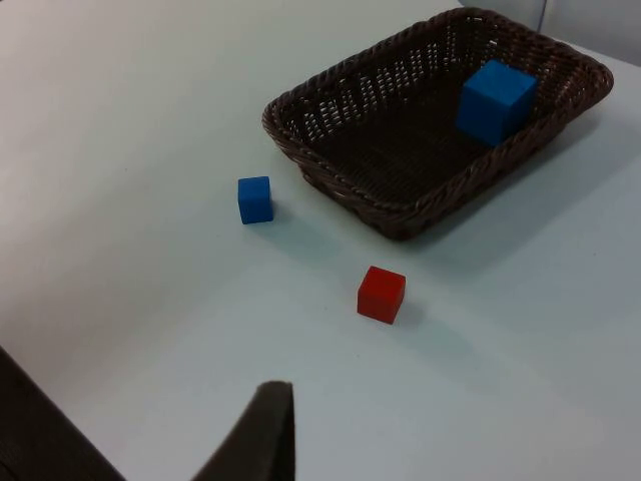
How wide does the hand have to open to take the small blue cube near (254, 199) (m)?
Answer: 0.028 m
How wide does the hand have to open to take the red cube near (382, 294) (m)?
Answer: 0.034 m
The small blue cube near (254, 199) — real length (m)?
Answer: 0.040 m
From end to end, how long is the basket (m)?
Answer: 0.280 m
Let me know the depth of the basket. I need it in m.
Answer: 0.496 m
